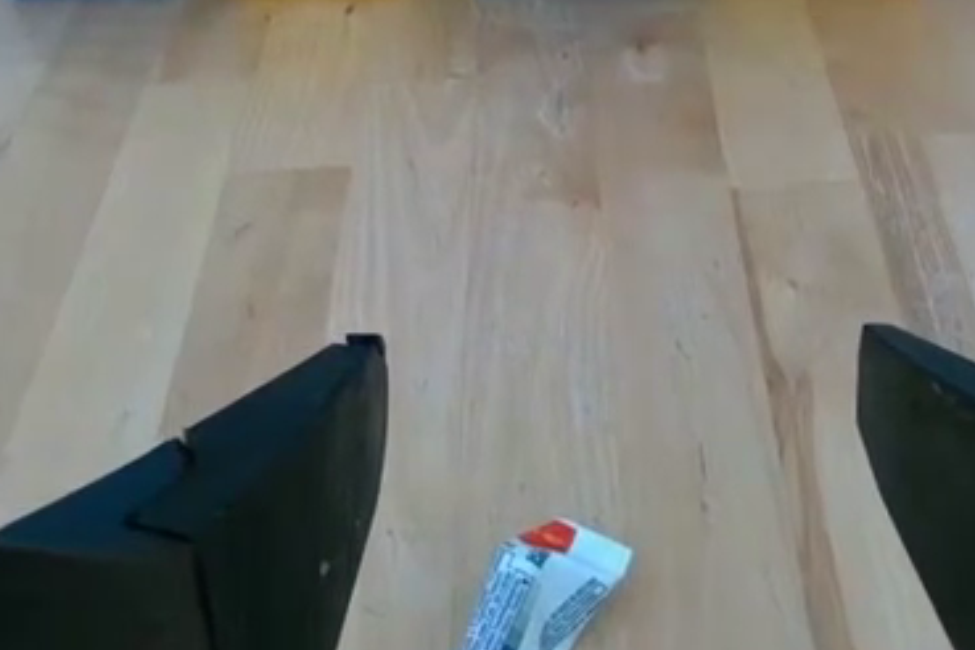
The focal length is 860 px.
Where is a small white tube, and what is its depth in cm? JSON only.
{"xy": [558, 572], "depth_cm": 21.5}
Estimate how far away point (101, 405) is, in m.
0.266
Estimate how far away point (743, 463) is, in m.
0.243
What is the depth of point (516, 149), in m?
0.322
